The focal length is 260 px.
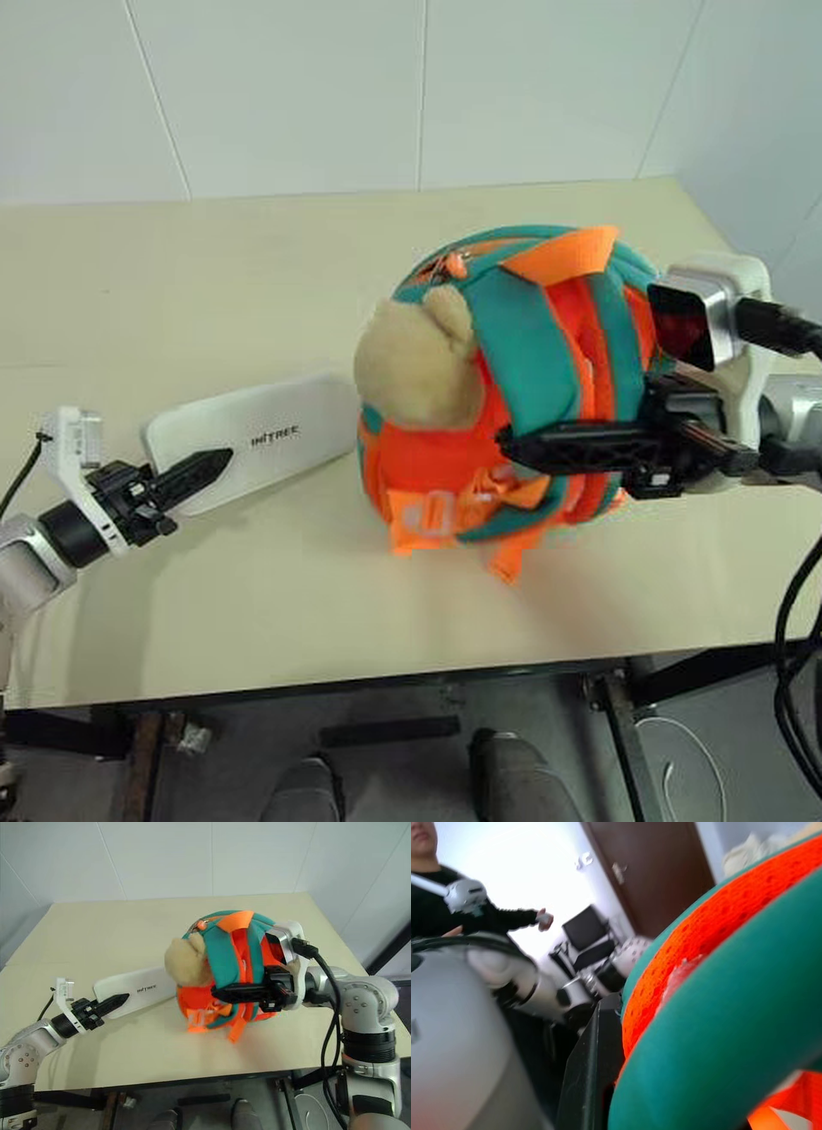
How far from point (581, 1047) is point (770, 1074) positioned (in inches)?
1.76

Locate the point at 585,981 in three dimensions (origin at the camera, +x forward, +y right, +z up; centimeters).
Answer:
(41.3, -4.9, -0.8)

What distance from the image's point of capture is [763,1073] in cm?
5.0

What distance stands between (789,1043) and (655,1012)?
2.8 centimetres

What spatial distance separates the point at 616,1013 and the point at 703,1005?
0.032m

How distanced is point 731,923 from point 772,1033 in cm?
2.9

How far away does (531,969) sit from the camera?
0.334 meters

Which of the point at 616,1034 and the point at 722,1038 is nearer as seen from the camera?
the point at 722,1038

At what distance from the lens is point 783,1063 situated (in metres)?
0.052

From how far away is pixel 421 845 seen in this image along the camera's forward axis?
925mm

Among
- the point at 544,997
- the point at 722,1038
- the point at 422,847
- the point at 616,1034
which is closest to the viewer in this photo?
the point at 722,1038

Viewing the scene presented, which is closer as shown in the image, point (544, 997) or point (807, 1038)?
point (807, 1038)

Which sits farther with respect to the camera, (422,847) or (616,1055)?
(422,847)

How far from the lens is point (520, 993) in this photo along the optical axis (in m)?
0.321

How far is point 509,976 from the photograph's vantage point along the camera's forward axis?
30.8 cm

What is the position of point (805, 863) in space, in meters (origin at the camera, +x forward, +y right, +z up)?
(0.062, 0.045, 0.027)

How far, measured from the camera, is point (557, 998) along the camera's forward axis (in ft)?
1.196

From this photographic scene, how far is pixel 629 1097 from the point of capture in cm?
5.5

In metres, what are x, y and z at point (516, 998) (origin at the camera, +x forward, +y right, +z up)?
(0.321, -0.125, -0.029)

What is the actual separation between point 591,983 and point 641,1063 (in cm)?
36.3

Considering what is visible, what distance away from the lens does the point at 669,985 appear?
6.5 centimetres

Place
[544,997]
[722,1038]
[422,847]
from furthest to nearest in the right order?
[422,847] > [544,997] > [722,1038]
